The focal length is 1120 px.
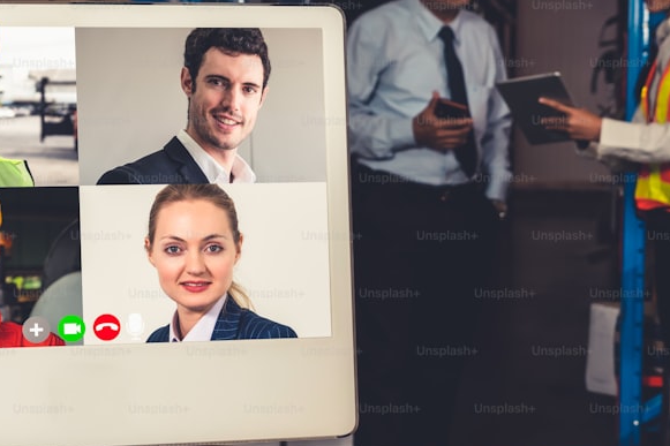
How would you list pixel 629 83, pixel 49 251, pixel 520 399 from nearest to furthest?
pixel 49 251
pixel 629 83
pixel 520 399

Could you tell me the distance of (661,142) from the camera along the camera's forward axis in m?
2.82

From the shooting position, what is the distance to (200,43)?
1.20 metres

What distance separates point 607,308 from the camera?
11.8ft

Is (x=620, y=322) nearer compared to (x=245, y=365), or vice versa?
(x=245, y=365)

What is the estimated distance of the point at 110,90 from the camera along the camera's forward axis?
46.2 inches

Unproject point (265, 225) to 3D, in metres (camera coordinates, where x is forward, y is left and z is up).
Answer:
(1.21, 0.07, 0.00)

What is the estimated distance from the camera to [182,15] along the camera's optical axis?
1.20 meters

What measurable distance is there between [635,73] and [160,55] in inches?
85.0

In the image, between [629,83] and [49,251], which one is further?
[629,83]

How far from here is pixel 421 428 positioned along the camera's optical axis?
3.42 meters

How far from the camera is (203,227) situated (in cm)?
119

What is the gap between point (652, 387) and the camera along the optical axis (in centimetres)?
337

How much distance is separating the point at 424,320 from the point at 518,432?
1.09m

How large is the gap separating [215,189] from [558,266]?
7359 millimetres

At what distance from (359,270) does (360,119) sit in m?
0.55

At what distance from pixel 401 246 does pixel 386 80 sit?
1.61ft

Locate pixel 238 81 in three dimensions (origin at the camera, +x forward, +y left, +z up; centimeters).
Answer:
(121, 10, 15)

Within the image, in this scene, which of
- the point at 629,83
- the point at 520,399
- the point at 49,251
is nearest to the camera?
the point at 49,251

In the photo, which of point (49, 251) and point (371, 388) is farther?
point (371, 388)

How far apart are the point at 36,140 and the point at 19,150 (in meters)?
0.02

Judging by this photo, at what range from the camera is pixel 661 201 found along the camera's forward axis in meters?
2.94

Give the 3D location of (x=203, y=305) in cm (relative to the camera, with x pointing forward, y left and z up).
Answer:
(118, 14, -9)
